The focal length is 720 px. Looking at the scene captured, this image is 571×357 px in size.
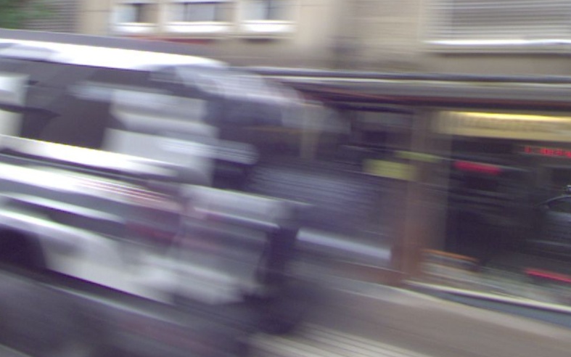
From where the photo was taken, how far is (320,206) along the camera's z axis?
322 centimetres

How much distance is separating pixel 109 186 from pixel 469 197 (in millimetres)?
7282

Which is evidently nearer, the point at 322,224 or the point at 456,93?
the point at 322,224

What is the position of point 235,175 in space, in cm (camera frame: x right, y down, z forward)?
(-25, -1, 347)

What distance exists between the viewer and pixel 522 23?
9.71 meters

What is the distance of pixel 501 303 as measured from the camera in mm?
8199

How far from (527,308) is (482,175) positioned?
151cm

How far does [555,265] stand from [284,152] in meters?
6.01

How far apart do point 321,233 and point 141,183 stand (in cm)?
84

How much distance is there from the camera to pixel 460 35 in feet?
33.0

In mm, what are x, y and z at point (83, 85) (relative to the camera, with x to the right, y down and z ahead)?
(-906, -400, 3099)

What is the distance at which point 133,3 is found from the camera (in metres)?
11.1

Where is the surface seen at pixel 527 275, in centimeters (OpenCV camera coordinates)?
(293, 113, 921)

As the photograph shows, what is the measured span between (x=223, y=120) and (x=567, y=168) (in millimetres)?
6771

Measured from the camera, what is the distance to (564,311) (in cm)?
793

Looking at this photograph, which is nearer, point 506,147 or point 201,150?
point 201,150

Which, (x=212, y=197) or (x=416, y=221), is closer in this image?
(x=212, y=197)

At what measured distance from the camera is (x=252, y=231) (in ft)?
12.0

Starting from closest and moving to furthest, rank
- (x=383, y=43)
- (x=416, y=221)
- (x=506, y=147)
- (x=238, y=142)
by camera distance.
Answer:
(x=238, y=142) < (x=416, y=221) < (x=506, y=147) < (x=383, y=43)

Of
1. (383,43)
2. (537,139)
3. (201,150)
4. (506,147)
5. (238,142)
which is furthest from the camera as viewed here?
(383,43)

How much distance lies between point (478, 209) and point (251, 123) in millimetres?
6425

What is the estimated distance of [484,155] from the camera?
8635 mm

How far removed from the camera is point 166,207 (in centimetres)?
290
